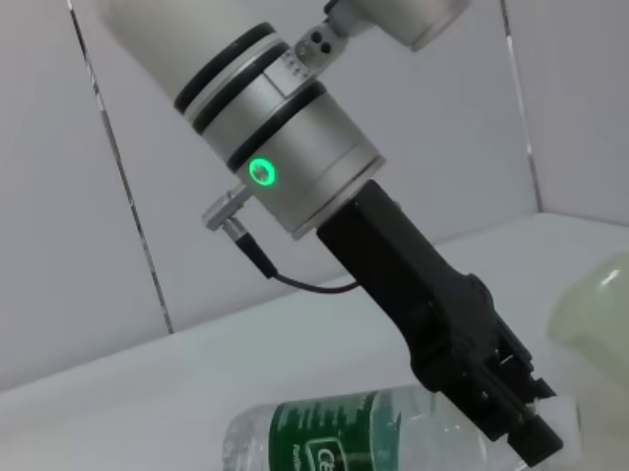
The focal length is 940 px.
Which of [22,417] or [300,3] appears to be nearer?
[22,417]

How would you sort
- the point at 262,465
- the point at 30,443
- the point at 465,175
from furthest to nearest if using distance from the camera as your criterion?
1. the point at 465,175
2. the point at 30,443
3. the point at 262,465

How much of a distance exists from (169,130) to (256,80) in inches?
18.82

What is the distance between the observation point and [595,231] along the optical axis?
0.87m

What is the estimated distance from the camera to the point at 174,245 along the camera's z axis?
2.889 ft

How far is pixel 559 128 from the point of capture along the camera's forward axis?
0.91 metres

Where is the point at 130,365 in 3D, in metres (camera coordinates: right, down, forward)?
(-0.159, 0.113, 0.819)

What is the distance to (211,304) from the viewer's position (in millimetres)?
901

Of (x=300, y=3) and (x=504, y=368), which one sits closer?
(x=504, y=368)

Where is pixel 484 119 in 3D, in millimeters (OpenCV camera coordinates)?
(171, -117, 951)

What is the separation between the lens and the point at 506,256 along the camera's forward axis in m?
0.86

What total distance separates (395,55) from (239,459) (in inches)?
21.27

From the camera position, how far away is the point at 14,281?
83.8 cm

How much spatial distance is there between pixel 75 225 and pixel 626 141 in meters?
0.49

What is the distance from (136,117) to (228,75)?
0.47m

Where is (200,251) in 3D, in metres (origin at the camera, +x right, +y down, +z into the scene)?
(-0.107, 0.015, 0.889)

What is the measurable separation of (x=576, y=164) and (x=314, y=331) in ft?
1.02

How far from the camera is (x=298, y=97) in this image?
39.7 cm

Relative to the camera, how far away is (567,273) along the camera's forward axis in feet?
2.52

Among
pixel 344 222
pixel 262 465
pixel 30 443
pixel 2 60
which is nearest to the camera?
pixel 344 222

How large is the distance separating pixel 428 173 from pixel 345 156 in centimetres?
55.6

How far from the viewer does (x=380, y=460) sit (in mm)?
433

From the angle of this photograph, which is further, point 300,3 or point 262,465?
point 300,3
